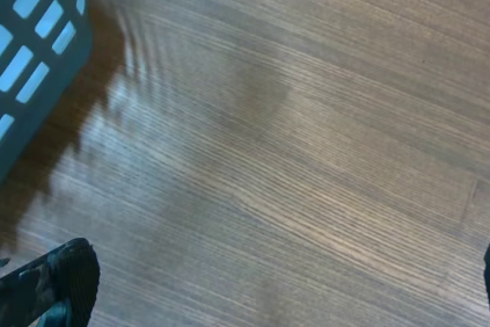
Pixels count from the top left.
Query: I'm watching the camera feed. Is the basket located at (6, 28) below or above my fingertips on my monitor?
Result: above
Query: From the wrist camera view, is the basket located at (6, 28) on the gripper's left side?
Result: yes
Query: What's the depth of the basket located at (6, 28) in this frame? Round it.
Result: 19cm
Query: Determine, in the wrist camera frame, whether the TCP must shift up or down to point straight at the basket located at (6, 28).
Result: up
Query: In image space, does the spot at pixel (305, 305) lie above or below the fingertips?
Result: below
